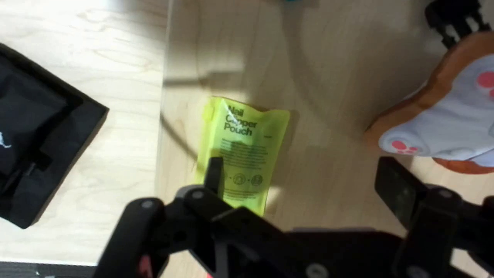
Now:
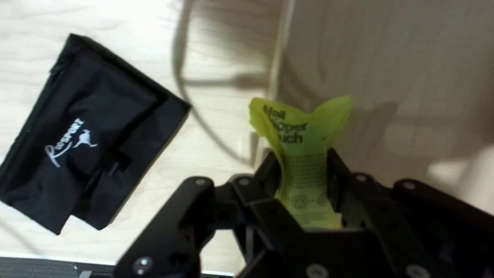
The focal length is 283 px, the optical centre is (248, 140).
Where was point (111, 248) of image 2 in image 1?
[41, 247]
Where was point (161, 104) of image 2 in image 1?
[75, 107]
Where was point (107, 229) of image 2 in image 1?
[32, 228]
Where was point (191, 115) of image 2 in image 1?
[109, 117]
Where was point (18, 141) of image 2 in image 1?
out of view
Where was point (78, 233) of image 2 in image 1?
[2, 232]
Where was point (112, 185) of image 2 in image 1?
[33, 184]
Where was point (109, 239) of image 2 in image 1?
[36, 238]
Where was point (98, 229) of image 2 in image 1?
[23, 228]
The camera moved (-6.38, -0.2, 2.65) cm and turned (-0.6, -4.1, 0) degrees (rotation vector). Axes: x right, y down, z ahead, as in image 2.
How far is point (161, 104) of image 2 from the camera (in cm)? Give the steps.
Same point in image 1: (75, 107)
Lens distortion: small
With the camera's turn undone = (75, 107) rotated by (0.6, 4.1, 0) degrees = (102, 105)
Parallax in x = 102 - 161 = -59 px
Pixels from centre = 102 - 248 = -146 px
Depth = (focal length × move right - pixels from centre × move ahead) / parallax = (283 × (-6.38) - (-146) × 2.65) / (-59) = (-1805.54 - (-386.9)) / (-59) = -1418.64 / (-59) = 24.0 cm
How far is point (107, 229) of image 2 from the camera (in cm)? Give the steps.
Same point in image 1: (32, 228)
Lens distortion: small
With the camera's turn undone = (32, 228) rotated by (0.6, 4.1, 0) degrees = (63, 221)
Parallax in x = 63 - 107 = -44 px
Pixels from centre = 63 - 248 = -185 px
Depth = (focal length × move right - pixels from centre × move ahead) / parallax = (283 × (-6.38) - (-185) × 2.65) / (-44) = (-1805.54 - (-490.25)) / (-44) = -1315.29 / (-44) = 29.9 cm
